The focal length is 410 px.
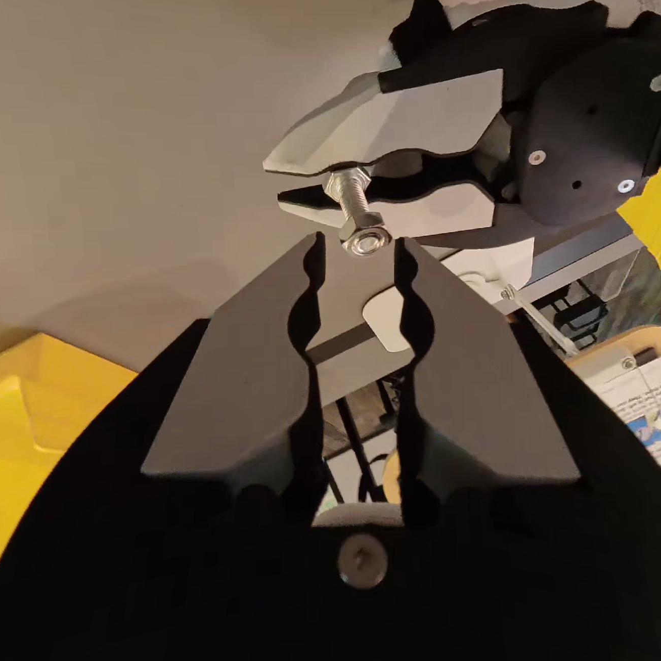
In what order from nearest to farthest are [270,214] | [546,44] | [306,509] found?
[546,44]
[270,214]
[306,509]

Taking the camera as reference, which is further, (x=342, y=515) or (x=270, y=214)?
(x=342, y=515)

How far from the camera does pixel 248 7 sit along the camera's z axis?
7.87 inches

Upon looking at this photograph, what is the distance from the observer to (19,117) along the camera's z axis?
216mm

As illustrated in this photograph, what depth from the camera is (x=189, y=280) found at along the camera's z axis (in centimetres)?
35.5

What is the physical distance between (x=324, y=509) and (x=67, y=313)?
52.23 inches

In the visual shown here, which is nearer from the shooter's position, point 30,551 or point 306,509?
point 30,551

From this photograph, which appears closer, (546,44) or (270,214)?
(546,44)

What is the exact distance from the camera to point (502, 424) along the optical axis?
0.235 feet

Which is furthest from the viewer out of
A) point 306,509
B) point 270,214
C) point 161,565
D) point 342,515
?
point 306,509

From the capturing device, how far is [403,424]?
0.079m

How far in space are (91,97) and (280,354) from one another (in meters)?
0.220

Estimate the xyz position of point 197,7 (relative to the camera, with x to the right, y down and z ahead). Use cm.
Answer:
(-6.8, -16.6, 19.4)

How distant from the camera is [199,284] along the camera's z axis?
0.362 m

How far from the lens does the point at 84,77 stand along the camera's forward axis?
0.208 m

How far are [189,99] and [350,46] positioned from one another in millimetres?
102

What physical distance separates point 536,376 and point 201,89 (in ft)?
0.791

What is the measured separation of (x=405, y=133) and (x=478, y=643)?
0.455 ft

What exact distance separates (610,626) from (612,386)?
1.395 feet

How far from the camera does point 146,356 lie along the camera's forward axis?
0.421 m

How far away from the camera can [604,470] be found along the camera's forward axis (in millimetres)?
64

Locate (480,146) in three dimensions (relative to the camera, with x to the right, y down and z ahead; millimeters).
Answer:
(66, -81, 166)

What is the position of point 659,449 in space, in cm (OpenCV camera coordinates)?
(34.0, 12.0, 41.5)
